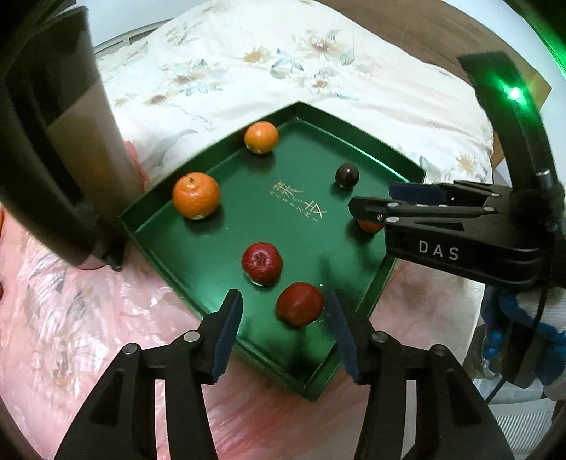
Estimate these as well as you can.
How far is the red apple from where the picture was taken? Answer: About 14.4 cm.
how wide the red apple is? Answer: About 3.3 cm.
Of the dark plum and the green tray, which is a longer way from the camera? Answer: The green tray.
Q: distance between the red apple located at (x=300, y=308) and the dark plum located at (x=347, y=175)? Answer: About 15.6 cm.
